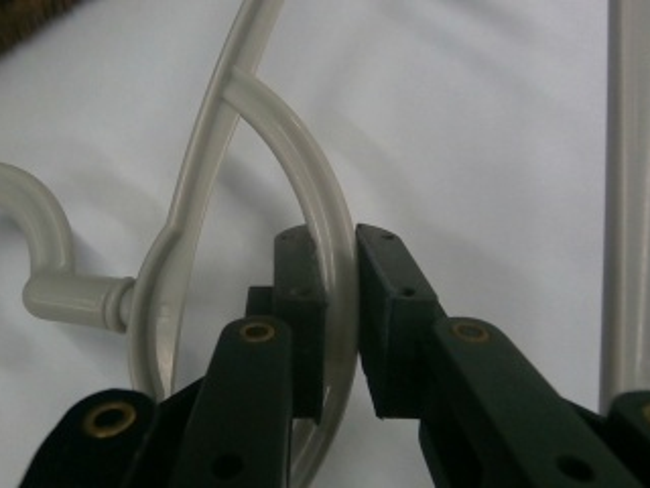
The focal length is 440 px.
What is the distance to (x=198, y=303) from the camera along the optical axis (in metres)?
0.132

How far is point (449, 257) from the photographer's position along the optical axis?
0.454ft

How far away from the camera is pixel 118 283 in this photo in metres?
0.093

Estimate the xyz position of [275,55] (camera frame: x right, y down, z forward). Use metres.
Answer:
(-0.018, -0.066, 0.154)

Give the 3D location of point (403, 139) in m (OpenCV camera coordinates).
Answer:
(0.025, -0.034, 0.148)

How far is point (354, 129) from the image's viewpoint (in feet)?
0.486

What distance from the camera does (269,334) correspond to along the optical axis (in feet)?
0.230

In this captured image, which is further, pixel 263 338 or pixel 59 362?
pixel 59 362

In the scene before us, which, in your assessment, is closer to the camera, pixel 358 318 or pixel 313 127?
pixel 358 318

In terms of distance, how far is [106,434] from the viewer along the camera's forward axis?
0.052 meters

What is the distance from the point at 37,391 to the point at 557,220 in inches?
6.54

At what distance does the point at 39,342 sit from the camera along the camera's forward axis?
0.419 feet

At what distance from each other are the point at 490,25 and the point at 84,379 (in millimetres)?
178

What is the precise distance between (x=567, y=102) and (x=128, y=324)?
0.151 m

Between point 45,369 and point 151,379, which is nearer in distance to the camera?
point 151,379

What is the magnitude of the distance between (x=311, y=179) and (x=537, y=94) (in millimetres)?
100

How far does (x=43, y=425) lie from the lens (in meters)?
0.122
